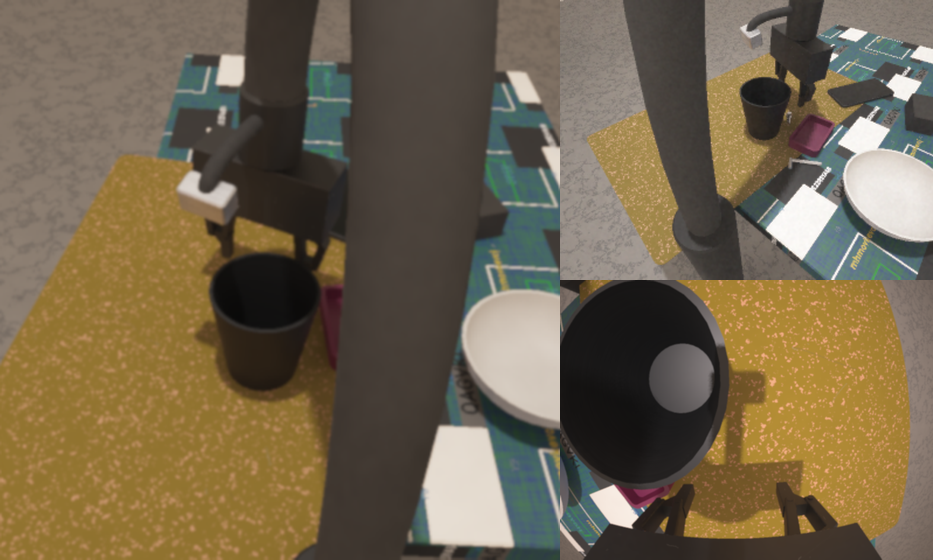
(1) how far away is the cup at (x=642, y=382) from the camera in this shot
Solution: 138 mm
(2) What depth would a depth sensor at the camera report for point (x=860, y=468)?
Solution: 181 mm
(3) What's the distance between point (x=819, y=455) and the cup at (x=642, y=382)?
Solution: 173 mm
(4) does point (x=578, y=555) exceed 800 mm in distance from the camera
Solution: yep
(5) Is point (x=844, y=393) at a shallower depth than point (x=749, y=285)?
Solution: nope
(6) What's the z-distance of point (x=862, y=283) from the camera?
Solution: 135 mm
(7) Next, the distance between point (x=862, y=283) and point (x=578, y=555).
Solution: 2841 mm
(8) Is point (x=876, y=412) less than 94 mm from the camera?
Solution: nope
